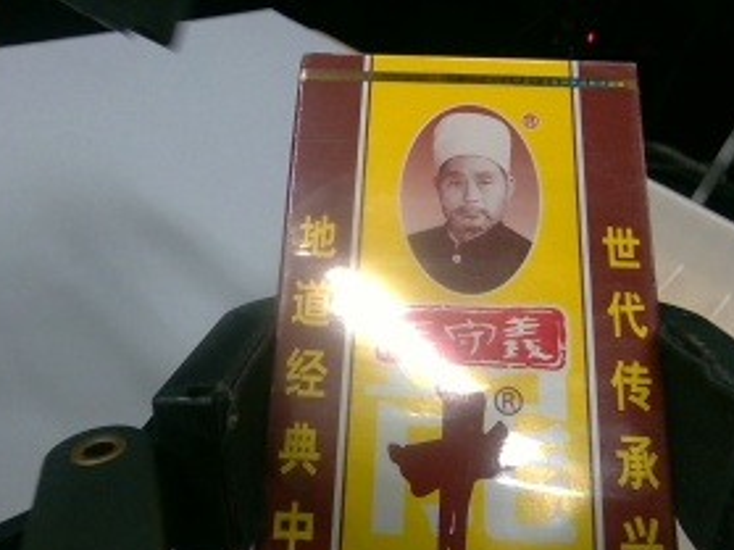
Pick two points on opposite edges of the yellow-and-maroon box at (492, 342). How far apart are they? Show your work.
Physical size ≈ 5.0 cm
Edges: (277, 342), (653, 342)
Size in pixels = 653 - 277 = 376 px
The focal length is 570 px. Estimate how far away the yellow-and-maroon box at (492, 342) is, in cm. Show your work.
Depth = focal length × physical size / size in pixels = 570 × 5.0 / 376 = 7.6 cm
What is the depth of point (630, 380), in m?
0.074
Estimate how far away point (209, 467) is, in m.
0.063
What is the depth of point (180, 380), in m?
0.065
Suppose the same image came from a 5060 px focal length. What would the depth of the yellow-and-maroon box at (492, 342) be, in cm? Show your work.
Depth = focal length × physical size / size in pixels = 5060 × 5.0 / 376 = 67.3 cm
